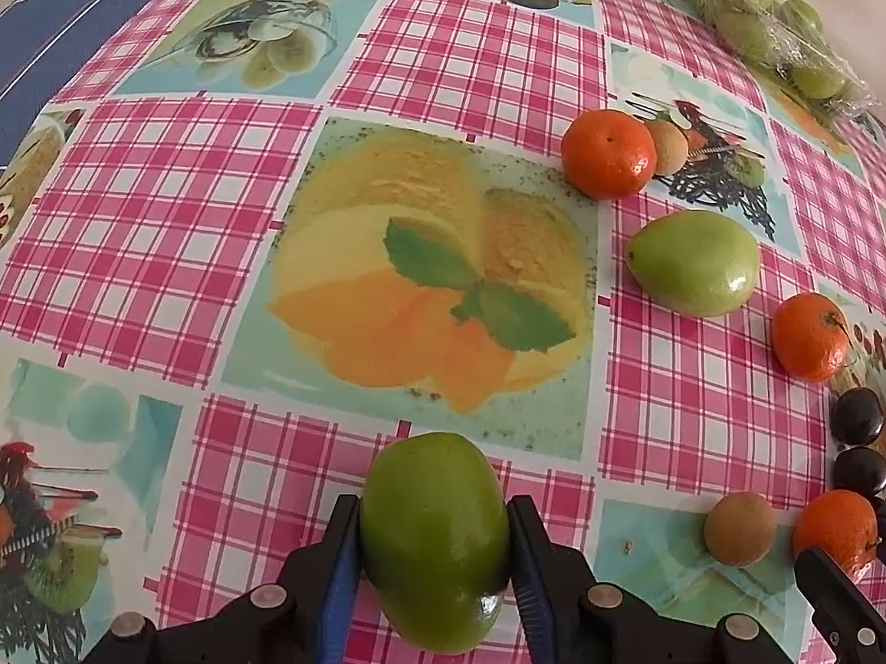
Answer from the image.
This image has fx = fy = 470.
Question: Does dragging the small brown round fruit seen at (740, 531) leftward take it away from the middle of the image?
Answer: No

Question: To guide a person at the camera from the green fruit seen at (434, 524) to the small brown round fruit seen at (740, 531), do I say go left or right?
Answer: Right

